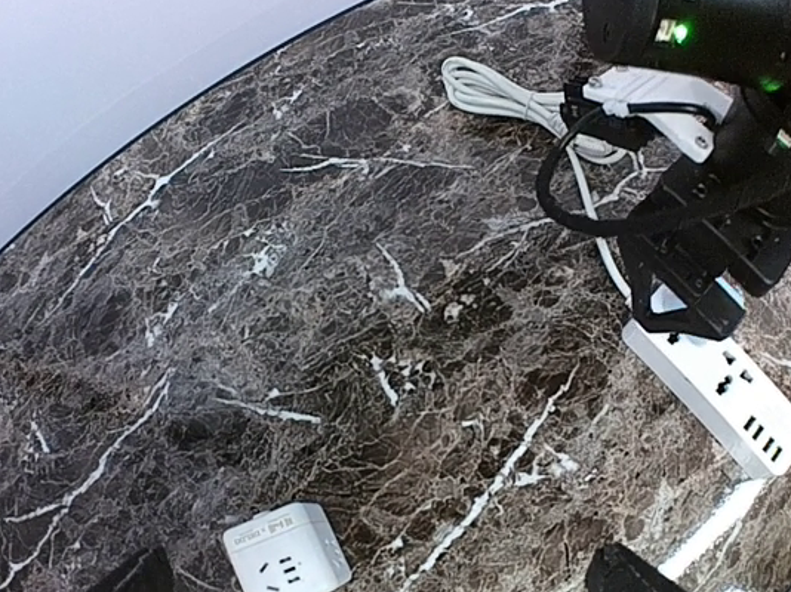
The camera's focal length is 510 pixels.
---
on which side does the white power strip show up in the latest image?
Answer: right
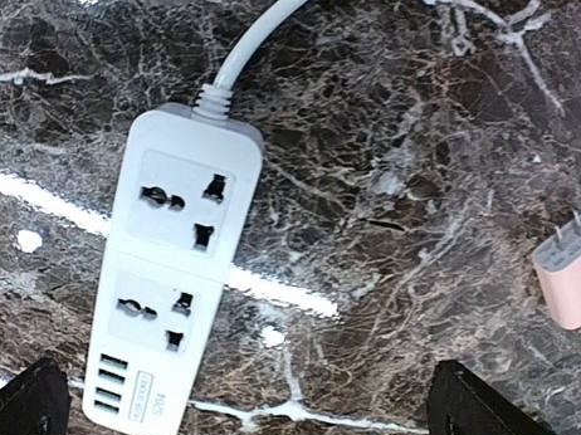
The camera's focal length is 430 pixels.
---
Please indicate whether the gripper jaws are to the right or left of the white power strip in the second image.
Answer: right
